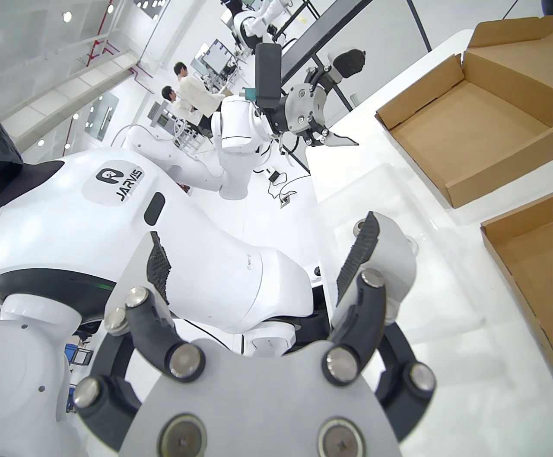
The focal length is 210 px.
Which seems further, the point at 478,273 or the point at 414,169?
the point at 414,169

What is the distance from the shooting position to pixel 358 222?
465 mm

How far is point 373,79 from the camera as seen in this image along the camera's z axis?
83.3 centimetres

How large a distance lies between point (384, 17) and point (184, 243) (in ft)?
3.298

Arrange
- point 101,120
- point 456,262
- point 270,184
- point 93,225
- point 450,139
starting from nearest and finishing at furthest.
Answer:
point 93,225
point 456,262
point 450,139
point 270,184
point 101,120

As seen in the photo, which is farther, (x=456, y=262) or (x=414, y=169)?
(x=414, y=169)

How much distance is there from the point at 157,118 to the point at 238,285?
19.342ft

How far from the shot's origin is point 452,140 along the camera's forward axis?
0.412 meters

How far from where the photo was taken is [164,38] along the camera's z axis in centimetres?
458.8

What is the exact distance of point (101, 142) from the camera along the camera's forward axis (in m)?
5.169

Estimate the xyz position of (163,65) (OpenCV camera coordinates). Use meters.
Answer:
(-2.608, -3.912, 5.005)

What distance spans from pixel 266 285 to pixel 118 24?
23.205 feet

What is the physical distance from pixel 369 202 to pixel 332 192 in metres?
0.140

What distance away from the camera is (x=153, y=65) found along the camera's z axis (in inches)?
197.23

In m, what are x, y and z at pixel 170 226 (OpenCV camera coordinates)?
(-0.165, 0.007, 0.352)

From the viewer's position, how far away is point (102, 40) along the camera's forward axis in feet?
14.820

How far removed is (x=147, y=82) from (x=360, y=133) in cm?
663.2

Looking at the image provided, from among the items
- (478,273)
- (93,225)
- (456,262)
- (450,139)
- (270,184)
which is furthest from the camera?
(270,184)

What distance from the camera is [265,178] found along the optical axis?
2.369m

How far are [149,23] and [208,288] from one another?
6702 millimetres

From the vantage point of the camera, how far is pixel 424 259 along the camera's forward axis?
1.170 ft

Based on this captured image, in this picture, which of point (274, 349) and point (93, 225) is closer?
point (93, 225)

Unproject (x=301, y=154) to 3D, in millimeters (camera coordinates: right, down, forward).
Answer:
(179, -366, 1124)
